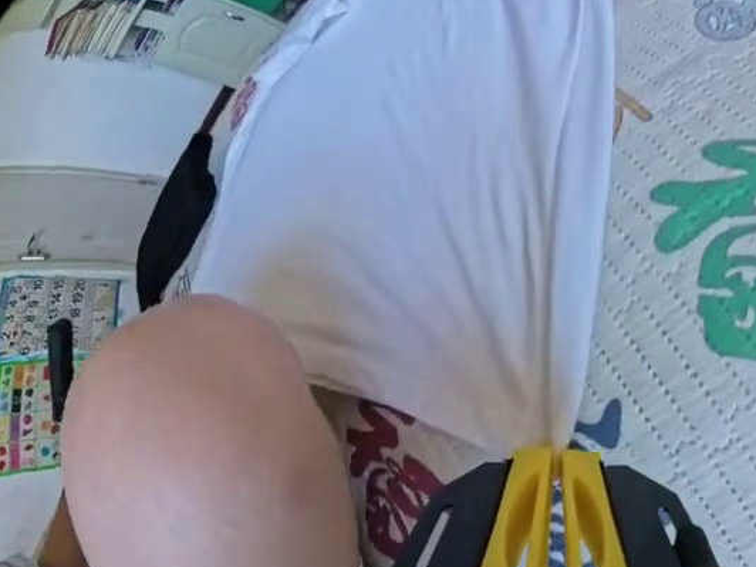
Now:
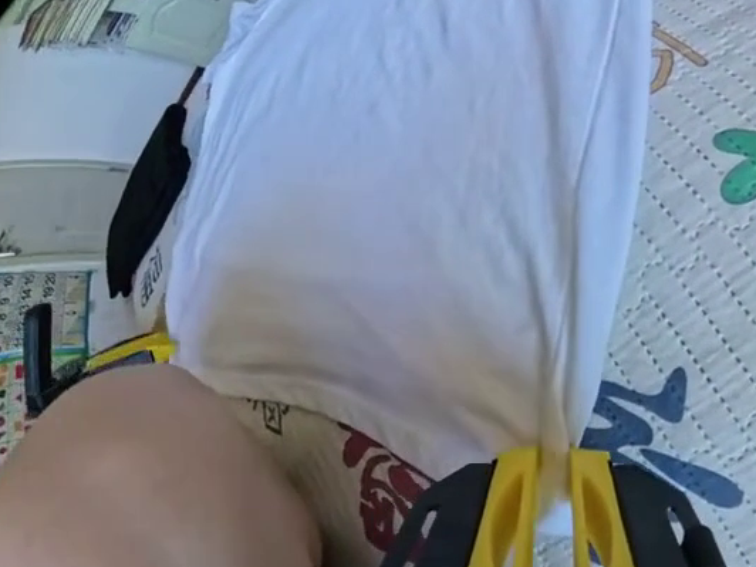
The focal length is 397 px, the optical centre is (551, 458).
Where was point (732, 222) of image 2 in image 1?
[664, 268]
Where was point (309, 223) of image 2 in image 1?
[320, 265]
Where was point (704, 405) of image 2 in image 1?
[636, 433]
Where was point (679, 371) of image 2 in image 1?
[616, 402]
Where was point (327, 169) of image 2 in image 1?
[336, 217]
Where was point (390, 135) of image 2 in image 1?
[387, 190]
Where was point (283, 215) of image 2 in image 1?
[299, 255]
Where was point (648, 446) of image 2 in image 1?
hidden
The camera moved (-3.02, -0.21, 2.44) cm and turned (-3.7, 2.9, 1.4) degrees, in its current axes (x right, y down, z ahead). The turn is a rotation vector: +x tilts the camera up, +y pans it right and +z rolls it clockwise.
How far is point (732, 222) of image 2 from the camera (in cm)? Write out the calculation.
In image 1: (664, 268)
Lens distortion: too large to triangulate
Depth by eye ~ 12.6 cm
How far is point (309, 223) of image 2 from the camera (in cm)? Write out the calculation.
In image 1: (320, 265)
Lens distortion: too large to triangulate
Depth by eye ~ 20.5 cm
